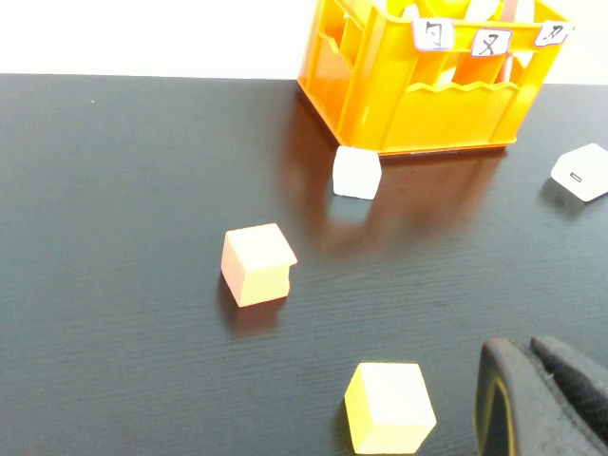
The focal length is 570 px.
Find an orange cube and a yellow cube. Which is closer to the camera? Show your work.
Orange cube: at (258, 256), depth ≈ 37.7 cm
Yellow cube: at (389, 410), depth ≈ 31.1 cm
Depths: 31.1 < 37.7
Answer: yellow cube
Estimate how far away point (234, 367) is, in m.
0.355
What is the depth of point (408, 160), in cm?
57.1
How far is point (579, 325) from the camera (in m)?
0.447
